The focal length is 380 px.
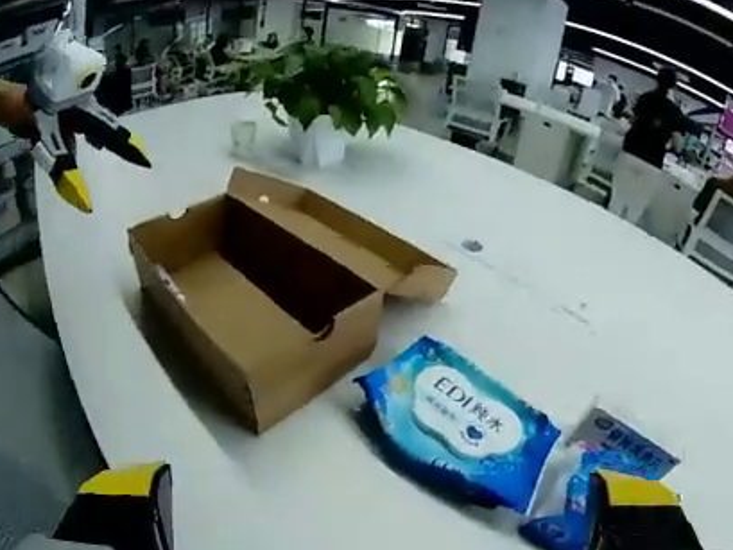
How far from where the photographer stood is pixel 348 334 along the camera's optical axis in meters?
0.34

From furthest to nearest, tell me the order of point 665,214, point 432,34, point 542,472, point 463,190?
point 432,34 > point 665,214 > point 463,190 > point 542,472

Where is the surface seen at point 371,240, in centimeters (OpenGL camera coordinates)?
(0.8, 4.9, -54.3)

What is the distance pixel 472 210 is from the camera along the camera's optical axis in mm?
757

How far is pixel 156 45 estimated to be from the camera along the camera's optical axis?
462.7 cm

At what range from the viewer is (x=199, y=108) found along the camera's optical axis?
1.41 m

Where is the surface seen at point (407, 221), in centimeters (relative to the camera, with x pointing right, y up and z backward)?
(7.4, 9.7, -67.7)

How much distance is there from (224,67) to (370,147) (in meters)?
4.94

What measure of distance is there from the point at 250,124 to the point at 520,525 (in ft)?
3.13

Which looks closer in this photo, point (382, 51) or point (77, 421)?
point (77, 421)

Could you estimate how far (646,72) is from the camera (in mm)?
4127

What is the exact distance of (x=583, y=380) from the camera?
1.300 ft

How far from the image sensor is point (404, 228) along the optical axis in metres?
0.65

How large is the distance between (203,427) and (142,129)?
1.25m

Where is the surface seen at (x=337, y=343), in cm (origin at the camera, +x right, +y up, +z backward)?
(-2.5, -6.0, -33.0)

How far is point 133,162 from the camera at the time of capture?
0.37m

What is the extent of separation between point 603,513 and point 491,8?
6.13 metres

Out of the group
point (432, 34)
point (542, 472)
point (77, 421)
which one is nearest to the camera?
point (542, 472)

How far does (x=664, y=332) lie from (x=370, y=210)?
0.58 m

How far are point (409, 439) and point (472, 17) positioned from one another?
621.3 cm

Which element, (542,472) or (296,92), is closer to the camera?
(542,472)

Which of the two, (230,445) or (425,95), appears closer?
(230,445)

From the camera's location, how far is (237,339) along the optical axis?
0.39 meters
